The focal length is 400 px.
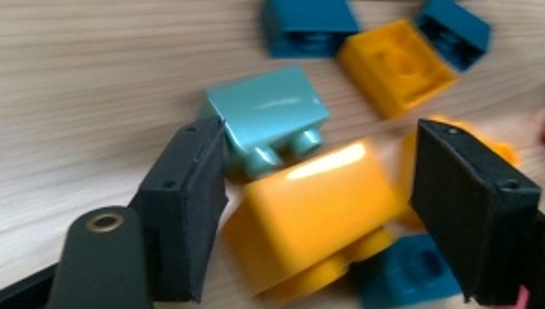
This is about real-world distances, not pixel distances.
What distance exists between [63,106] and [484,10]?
20.3 cm

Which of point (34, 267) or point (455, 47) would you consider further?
point (455, 47)

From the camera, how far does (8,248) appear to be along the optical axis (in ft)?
0.29

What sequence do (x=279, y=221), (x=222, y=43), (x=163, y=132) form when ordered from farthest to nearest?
(x=222, y=43)
(x=163, y=132)
(x=279, y=221)

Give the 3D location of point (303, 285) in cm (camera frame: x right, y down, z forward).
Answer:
(0.7, 2.9, 9.2)

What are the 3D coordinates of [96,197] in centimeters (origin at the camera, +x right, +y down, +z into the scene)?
(-4.3, 1.0, 10.0)

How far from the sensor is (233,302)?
0.328ft

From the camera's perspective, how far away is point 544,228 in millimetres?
62

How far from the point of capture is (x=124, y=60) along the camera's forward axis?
11.9 cm

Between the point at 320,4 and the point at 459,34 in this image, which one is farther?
the point at 459,34

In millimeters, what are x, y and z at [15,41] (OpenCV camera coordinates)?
(-71, -31, 110)

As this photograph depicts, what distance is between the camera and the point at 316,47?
14.1 centimetres

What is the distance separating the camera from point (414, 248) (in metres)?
0.10

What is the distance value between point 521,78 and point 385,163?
104mm

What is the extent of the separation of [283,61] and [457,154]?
0.259 ft

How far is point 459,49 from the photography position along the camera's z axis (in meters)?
0.17

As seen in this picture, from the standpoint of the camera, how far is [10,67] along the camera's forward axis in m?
0.11

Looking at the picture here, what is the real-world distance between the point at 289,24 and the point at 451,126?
6.4 cm

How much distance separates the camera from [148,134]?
11.1 centimetres

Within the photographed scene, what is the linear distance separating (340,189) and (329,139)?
40mm

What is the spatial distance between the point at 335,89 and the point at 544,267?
0.302 feet

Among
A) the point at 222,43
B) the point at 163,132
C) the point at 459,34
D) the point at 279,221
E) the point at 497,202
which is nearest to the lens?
the point at 497,202
